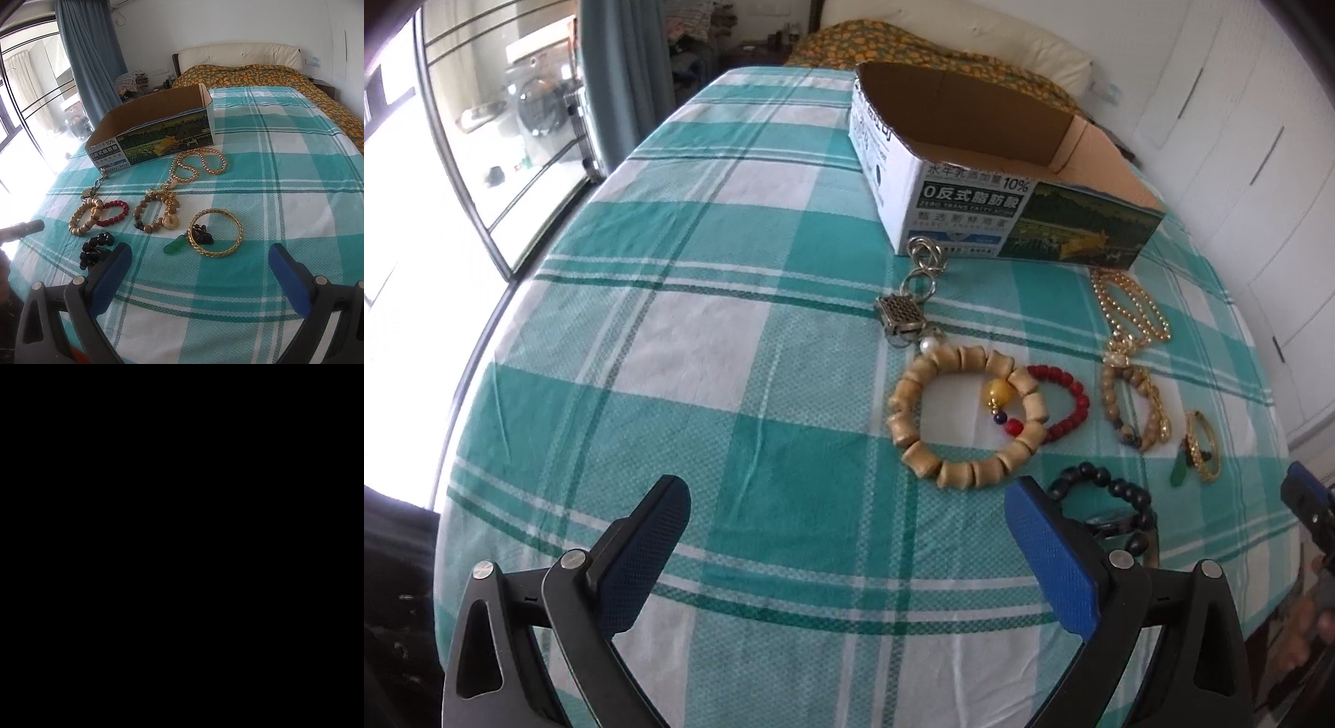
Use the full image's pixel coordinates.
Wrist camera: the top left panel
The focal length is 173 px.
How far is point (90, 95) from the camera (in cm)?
134.2
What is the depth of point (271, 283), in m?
0.156
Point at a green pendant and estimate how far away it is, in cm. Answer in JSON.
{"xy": [174, 245], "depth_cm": 20.9}
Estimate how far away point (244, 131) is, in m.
0.359
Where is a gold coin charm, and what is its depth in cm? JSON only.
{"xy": [170, 221], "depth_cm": 22.9}
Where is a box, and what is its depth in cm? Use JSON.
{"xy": [157, 131], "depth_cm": 30.7}
